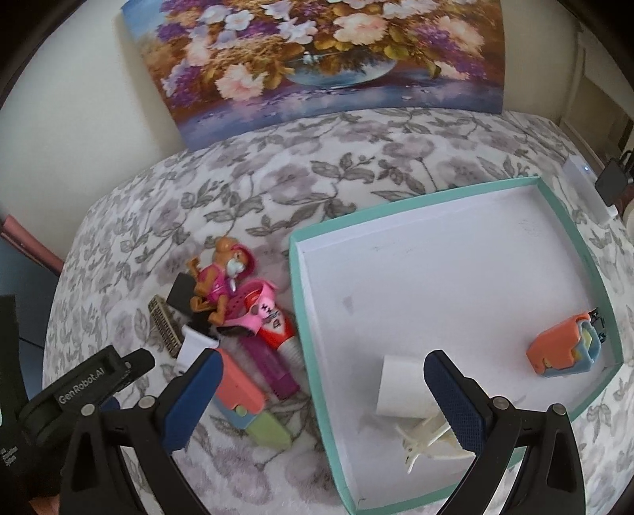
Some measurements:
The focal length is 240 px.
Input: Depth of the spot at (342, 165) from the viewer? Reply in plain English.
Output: The depth is 27.2 centimetres.
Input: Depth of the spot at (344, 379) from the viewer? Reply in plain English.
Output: The depth is 17.5 centimetres.
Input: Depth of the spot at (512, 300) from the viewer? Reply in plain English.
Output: The depth is 16.6 centimetres.
